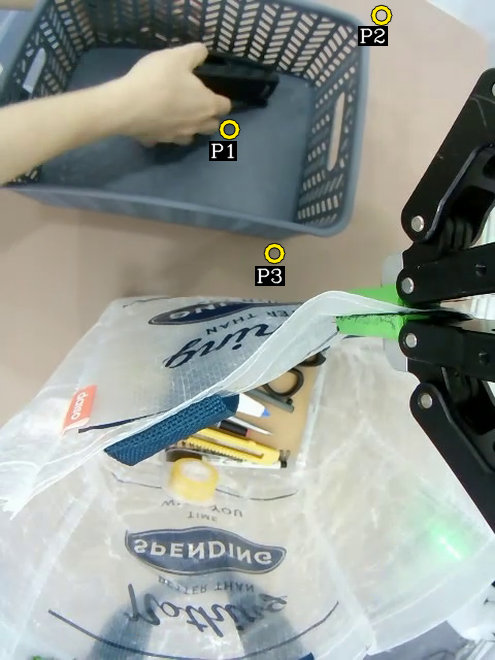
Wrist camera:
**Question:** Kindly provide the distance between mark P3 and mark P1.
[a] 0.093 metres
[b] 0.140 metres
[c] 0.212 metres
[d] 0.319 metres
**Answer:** b

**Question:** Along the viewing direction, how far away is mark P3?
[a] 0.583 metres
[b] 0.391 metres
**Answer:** b

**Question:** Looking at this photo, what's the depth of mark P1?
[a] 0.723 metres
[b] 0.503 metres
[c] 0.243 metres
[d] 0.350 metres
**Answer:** d

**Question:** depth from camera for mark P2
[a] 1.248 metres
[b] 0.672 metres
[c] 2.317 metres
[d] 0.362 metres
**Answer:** d

